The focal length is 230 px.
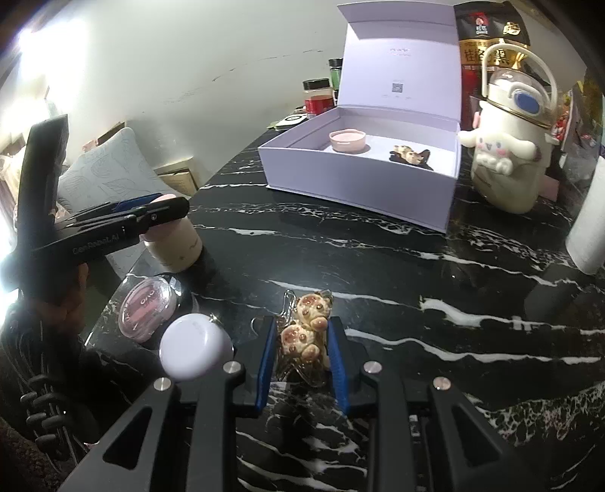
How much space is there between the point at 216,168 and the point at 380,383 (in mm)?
932

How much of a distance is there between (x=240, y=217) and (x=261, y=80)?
0.539 meters

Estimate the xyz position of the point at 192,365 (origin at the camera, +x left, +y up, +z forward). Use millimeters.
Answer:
(63, -61, 116)

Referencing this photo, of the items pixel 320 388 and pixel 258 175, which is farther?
pixel 258 175

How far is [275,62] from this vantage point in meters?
0.465

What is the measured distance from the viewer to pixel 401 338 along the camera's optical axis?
13.9 cm

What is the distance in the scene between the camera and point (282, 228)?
0.237m

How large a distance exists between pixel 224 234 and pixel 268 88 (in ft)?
1.816

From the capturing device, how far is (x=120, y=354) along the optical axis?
0.541ft

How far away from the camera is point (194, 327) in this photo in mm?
133

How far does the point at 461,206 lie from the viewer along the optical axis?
0.690 feet

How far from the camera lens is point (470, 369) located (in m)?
0.110

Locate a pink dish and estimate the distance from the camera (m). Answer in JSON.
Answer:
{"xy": [348, 140], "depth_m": 0.307}

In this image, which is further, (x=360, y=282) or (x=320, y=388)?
(x=360, y=282)

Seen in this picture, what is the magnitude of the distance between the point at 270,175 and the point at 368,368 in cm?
25.7

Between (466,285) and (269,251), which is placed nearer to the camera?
(466,285)

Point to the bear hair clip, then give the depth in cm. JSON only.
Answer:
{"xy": [304, 332], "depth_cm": 11.4}

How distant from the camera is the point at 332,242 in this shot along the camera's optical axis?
210 millimetres

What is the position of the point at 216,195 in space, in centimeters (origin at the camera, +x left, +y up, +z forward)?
(12.5, 9.9, 32.1)
